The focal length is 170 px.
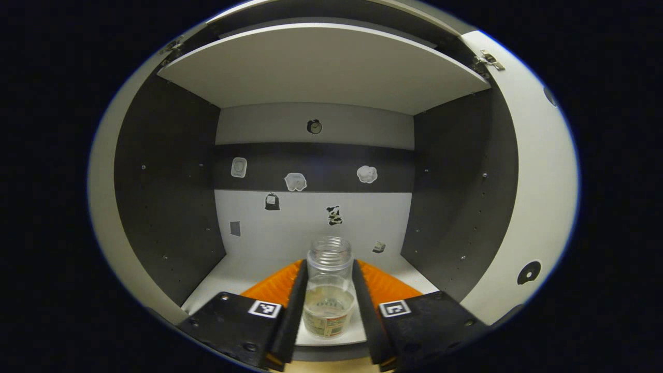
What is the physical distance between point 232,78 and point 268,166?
8.46 inches

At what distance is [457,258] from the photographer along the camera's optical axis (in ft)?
0.66

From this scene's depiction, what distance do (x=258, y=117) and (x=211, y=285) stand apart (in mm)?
419

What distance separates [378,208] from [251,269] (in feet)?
1.12

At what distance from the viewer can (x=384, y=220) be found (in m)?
0.38

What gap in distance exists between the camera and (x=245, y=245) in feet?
1.14

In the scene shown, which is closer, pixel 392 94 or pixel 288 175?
pixel 392 94

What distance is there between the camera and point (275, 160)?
32.6cm

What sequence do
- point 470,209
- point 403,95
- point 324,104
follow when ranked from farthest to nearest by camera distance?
point 324,104 > point 403,95 > point 470,209

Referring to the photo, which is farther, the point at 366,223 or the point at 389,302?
the point at 366,223

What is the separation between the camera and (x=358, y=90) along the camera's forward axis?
0.820ft

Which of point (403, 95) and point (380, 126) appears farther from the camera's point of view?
point (380, 126)

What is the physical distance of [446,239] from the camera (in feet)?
0.80

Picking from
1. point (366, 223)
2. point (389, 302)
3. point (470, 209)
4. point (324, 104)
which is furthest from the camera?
point (366, 223)

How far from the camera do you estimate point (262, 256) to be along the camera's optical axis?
35.9 cm

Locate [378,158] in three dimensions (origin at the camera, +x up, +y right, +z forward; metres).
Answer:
(0.078, 0.109, 0.355)

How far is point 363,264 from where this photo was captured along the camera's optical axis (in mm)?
140

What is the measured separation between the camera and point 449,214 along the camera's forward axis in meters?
0.24

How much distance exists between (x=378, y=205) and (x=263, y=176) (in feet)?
0.87

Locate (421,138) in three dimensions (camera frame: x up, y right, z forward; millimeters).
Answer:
(135, 214, 330)

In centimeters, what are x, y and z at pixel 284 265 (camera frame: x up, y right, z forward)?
(-20.9, -11.0, 35.2)

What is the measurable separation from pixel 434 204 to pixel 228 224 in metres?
0.46

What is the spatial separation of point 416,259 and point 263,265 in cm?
37.0
